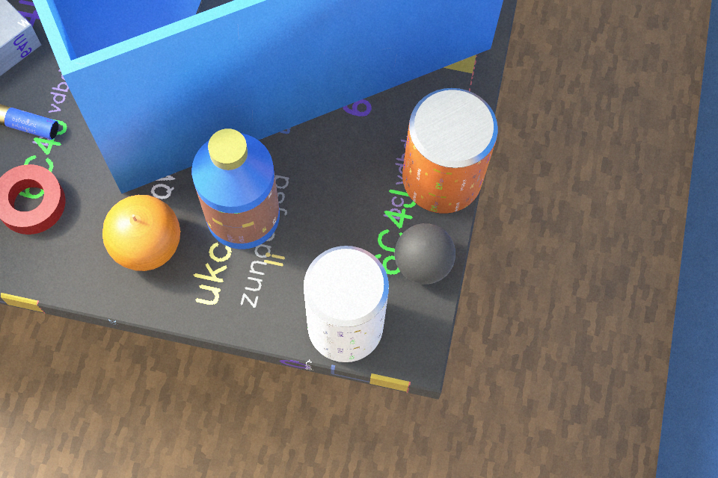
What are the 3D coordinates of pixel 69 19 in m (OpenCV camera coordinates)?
(-0.282, -0.215, 1.028)

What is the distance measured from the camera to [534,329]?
5.249ft

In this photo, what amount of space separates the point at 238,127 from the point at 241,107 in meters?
0.03

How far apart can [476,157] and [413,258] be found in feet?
0.34

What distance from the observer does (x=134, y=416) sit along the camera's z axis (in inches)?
60.75

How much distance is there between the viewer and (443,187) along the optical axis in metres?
0.91

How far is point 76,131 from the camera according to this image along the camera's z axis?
0.99 m

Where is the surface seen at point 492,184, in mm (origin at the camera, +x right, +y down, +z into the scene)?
(213, -86, 1682)

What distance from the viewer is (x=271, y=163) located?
0.87 m

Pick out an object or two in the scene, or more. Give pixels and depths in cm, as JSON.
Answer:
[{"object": "ball", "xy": [425, 253], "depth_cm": 89.8}]

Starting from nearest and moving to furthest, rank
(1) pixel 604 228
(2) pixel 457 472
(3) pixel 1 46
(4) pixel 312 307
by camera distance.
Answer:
1. (4) pixel 312 307
2. (3) pixel 1 46
3. (2) pixel 457 472
4. (1) pixel 604 228

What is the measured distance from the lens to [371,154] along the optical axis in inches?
38.84

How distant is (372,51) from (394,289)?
8.35 inches

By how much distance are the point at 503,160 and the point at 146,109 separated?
937mm

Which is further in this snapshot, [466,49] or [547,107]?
[547,107]

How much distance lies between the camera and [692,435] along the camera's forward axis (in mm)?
1388

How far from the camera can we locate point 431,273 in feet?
2.97

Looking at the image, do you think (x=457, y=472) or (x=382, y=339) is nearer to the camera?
(x=382, y=339)
